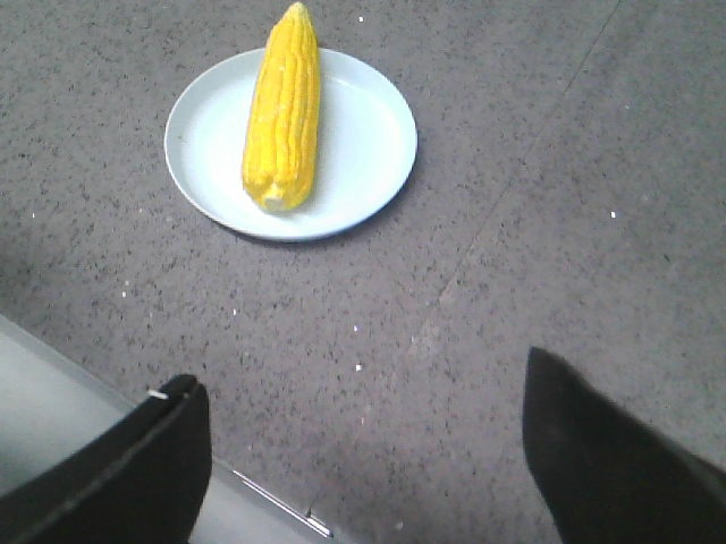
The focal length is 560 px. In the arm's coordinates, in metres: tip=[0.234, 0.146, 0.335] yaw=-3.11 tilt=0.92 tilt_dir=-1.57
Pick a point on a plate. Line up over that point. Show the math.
Plate: at (366, 127)
Going straight down, the gripper lands at: (358, 536)
Error right in the picture ≈ 0.009 m
Error up in the picture ≈ 0.287 m
Picture right, in the arm's axes = (cos(yaw), sin(yaw)) = (cos(-3.11), sin(-3.11)) = (-1.000, -0.032)
Picture up, in the arm's axes = (-sin(yaw), cos(yaw)) = (0.032, -1.000)
Move = error right * picture right + error up * picture up = 0.009 * (-1.000, -0.032) + 0.287 * (0.032, -1.000) = (0.000, -0.287) m
Goal = tip + move = (0.234, 0.146) + (0.000, -0.287) = (0.234, -0.141) m
Distance to move = sqrt(0.000^2 + (-0.287)^2) = 0.287 m
Already lined up (within 0.02 m)? 0.287 >= 0.02, so no
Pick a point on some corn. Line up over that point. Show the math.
Corn: at (280, 146)
Going straight down, the gripper lands at: (358, 536)
Error right in the picture ≈ -0.050 m
Error up in the picture ≈ 0.224 m
Picture right, in the arm's axes = (cos(yaw), sin(yaw)) = (cos(-3.11), sin(-3.11)) = (-1.000, -0.032)
Picture up, in the arm's axes = (-sin(yaw), cos(yaw)) = (0.032, -1.000)
Move = error right * picture right + error up * picture up = -0.050 * (-1.000, -0.032) + 0.224 * (0.032, -1.000) = (0.057, -0.222) m
Goal = tip + move = (0.234, 0.146) + (0.057, -0.222) = (0.291, -0.076) m
Distance to move = sqrt(0.057^2 + (-0.222)^2) = 0.229 m
Already lined up (within 0.02 m)? 0.229 >= 0.02, so no
